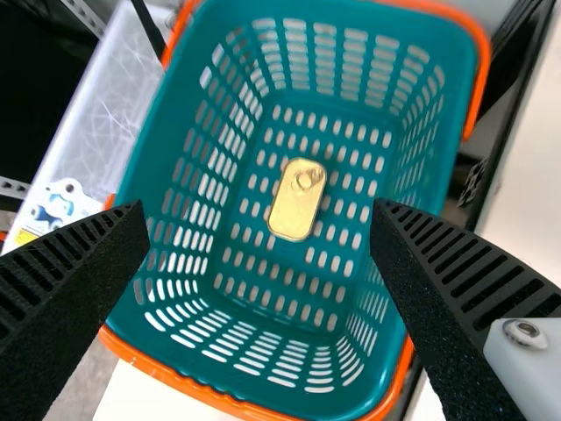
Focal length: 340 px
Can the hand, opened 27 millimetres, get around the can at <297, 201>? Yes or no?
No
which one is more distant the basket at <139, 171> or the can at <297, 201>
The can, it's more distant.
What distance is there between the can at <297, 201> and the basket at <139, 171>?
Somewhere around 7.7 inches.
